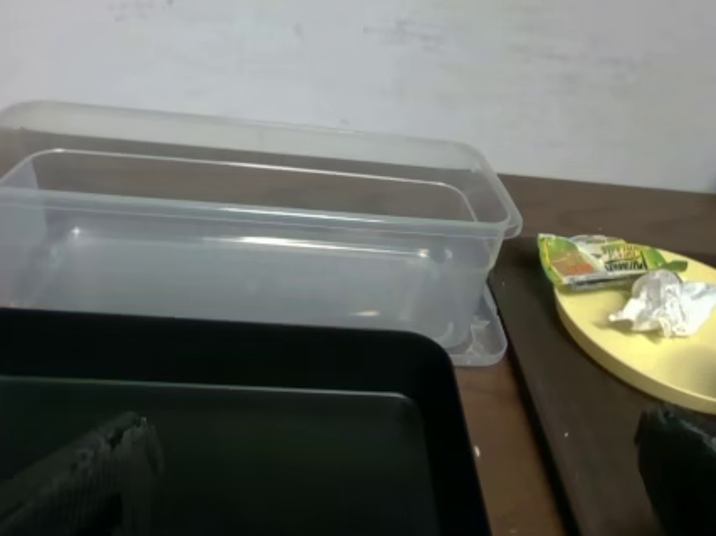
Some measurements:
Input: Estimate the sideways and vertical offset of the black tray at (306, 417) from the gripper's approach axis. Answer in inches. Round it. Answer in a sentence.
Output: The alignment correction needed for the black tray at (306, 417) in the gripper's frame is 2 in to the left and 6 in down.
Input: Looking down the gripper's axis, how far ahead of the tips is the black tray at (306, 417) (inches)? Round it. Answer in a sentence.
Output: Ignoring sideways offset, the black tray at (306, 417) is ahead of the fingertips along the approach axis by 6 in.
